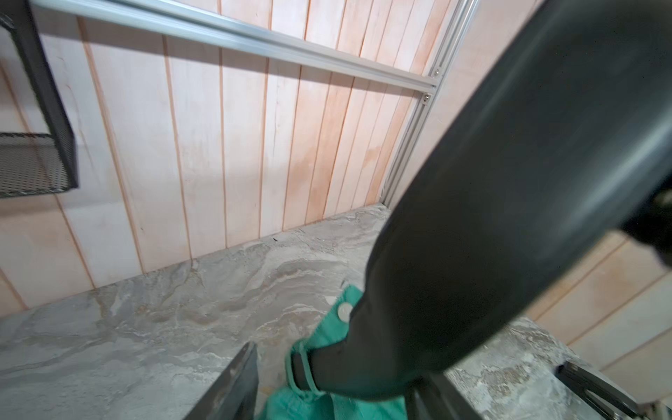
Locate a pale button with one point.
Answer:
[343, 310]

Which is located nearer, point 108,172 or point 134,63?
point 134,63

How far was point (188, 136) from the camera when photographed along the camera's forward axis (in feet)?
1.179

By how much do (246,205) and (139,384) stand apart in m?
0.299

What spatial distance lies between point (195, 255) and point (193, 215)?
0.086 m

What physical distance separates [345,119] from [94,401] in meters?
0.582

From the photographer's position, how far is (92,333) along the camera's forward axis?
327 mm

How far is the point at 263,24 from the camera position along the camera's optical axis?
34.0 cm

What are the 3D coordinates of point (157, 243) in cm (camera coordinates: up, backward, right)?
(-4.7, -40.8, -29.9)

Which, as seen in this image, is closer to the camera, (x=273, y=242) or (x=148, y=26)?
(x=148, y=26)

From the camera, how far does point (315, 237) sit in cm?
59.4

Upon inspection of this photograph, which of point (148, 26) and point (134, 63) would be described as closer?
point (148, 26)

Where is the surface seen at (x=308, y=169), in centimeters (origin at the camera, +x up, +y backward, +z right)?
(9.8, -54.3, -4.9)

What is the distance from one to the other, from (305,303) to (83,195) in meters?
0.361

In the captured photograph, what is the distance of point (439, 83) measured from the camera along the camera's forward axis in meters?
0.627

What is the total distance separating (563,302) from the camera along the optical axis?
535 mm

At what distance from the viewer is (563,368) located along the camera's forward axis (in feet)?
1.488

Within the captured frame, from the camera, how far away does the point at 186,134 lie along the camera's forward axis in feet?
1.169
